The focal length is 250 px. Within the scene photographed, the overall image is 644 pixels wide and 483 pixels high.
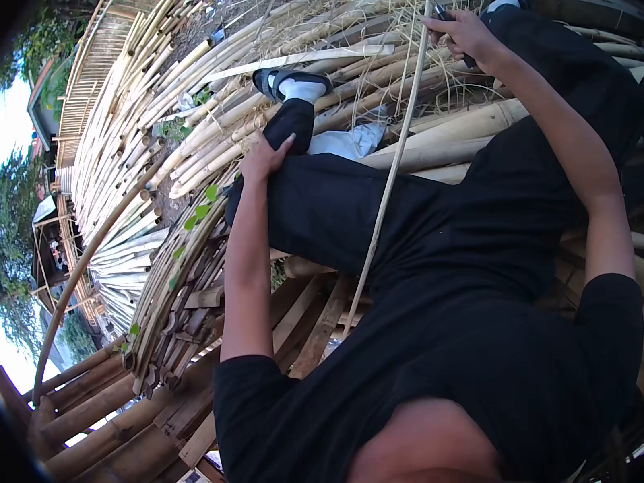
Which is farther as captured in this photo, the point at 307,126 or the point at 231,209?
the point at 307,126

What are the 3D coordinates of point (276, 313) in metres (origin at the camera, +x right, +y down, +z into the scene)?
(-0.135, 0.211, 0.695)

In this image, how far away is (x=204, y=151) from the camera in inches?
41.07

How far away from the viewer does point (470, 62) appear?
238 millimetres

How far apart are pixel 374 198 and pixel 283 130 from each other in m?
0.287

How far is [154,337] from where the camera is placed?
39.3 cm

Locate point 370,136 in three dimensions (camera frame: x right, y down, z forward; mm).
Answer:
(132, -292, 635)

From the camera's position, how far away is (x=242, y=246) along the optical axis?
36.5cm

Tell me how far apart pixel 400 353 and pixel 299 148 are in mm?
486

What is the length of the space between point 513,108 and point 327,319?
0.634 meters

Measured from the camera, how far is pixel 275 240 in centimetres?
47.5

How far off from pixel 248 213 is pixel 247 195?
39mm

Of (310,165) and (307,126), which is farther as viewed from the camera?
(307,126)

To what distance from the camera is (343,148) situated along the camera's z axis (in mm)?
651

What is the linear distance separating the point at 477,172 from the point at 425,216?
4.40 inches

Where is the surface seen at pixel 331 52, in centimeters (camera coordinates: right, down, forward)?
(1.6, -56.3, 58.3)

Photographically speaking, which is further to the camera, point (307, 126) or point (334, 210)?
point (307, 126)

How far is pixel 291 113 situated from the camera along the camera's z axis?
0.558 meters

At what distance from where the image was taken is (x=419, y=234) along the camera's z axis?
1.176 ft

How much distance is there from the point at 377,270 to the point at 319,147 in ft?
1.383

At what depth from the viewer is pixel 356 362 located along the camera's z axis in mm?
199
